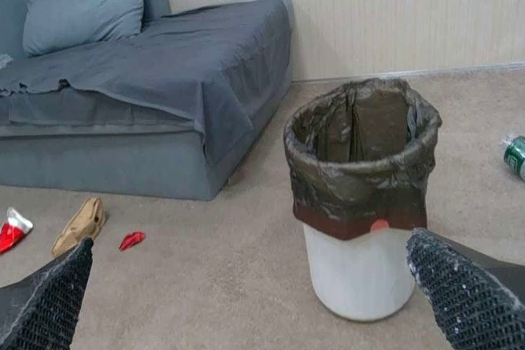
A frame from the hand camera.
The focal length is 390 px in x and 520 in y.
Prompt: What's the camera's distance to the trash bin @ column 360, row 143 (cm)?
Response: 74.8 cm.

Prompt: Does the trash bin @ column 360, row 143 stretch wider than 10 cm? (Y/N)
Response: Y.

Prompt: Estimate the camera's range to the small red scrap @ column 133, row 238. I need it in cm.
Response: 100.2 cm.

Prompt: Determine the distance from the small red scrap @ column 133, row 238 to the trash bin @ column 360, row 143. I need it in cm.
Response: 57.1 cm.

